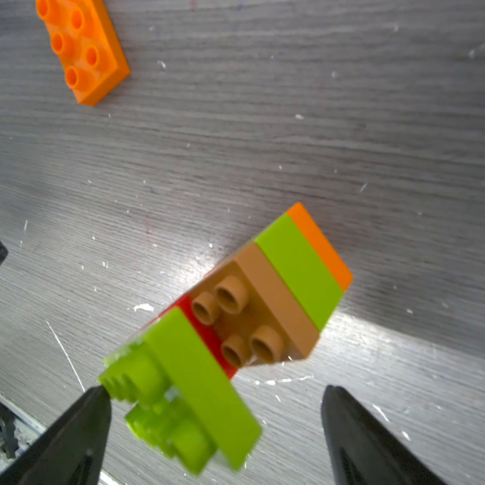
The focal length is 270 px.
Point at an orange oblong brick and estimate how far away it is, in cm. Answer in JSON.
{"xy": [83, 37], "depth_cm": 12.9}
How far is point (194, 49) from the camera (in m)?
0.12
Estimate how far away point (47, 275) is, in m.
0.21
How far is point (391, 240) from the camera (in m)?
0.11
